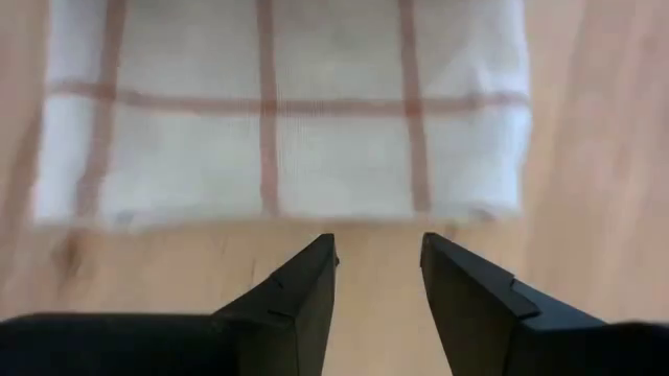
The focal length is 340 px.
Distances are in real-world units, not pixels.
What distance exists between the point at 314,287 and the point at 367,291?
0.280ft

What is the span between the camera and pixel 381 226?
150mm

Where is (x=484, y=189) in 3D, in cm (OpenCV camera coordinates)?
(6.6, -0.1, 15.1)

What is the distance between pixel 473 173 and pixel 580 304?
80 mm

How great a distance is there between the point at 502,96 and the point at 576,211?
6.3 cm

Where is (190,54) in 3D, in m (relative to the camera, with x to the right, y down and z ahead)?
(-0.062, -0.058, 0.143)

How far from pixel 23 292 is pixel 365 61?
0.18 m

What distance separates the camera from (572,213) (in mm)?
154

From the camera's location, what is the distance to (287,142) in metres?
0.15

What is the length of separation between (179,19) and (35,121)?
74 millimetres

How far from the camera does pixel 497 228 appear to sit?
15.2cm

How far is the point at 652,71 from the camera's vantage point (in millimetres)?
155

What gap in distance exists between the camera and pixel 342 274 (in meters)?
0.15

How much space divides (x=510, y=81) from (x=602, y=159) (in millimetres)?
56

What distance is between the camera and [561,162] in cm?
15.3

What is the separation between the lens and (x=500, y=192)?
0.15 meters

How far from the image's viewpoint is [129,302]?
0.473 ft

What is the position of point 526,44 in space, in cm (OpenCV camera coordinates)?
(8.5, -6.6, 15.1)
